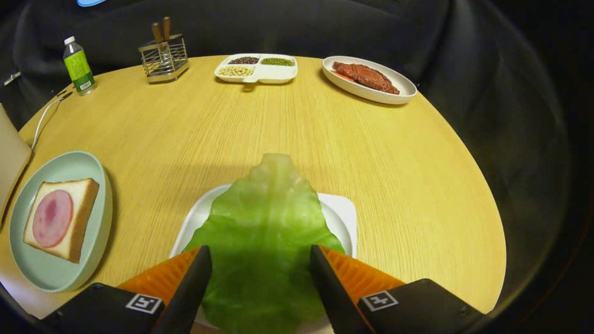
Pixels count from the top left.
1. Compute the depth of the point at <304, 312> in camera coordinates. Reply in plain English.
Around 106 millimetres.
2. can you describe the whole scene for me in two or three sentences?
a gripper with black and orange fingers is at a big leaf of lettuce over a white plate on a light wooden table. around it are a pale green plate with bread and a pink round slice, a bottle with a green label, a metal rack holding wooden-handled utensils, a divided white dish with different foods, and a white dish with reddish-brown meat. dark fabric hangs behind the table.
3. Verify: the point at <208, 112> has smaller depth from the camera than the pale green plate at pixel <83, 169>. Answer yes or no.
no
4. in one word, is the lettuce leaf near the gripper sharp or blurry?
blurry
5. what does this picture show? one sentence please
a robot-style gripper by a lettuce leaf above a white plate, on a wooden table set with various foods.
